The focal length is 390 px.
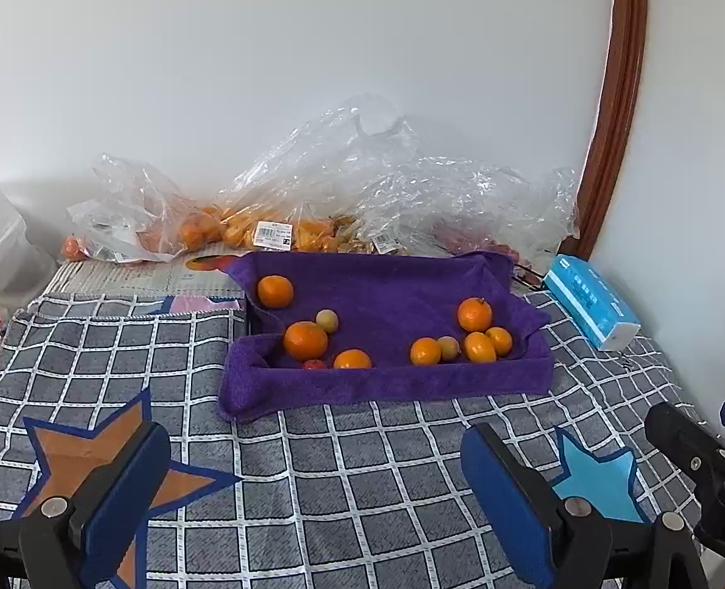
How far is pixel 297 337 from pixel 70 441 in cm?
22.6

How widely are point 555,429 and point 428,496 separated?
0.168 meters

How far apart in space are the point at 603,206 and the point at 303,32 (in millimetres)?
659

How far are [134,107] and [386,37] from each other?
0.397 meters

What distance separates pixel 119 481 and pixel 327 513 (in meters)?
0.207

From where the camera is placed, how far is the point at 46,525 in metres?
0.047

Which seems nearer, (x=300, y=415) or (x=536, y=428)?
(x=300, y=415)

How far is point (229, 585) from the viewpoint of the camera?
0.180 metres

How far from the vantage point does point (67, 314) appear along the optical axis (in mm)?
345

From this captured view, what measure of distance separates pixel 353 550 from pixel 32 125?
0.723 meters

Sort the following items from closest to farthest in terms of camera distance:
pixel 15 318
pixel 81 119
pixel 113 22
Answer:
pixel 15 318
pixel 113 22
pixel 81 119

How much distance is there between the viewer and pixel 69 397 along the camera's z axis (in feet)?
0.869

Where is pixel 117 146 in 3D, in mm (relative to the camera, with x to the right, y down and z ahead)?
(-372, -242, 480)

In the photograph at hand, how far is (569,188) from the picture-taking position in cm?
60.7

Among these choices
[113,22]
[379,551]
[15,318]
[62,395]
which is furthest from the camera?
[113,22]

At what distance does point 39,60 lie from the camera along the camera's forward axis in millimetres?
356

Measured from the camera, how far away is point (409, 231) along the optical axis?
0.535 metres

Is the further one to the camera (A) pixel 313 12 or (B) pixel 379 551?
(A) pixel 313 12

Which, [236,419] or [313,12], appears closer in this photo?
[236,419]

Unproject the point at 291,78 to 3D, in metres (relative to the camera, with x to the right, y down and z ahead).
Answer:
(-0.096, -0.323, 0.501)

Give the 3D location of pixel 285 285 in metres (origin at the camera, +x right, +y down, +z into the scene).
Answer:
(-0.085, -0.011, 0.418)

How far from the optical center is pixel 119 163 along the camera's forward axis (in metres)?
0.347

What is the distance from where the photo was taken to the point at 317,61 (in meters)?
0.496
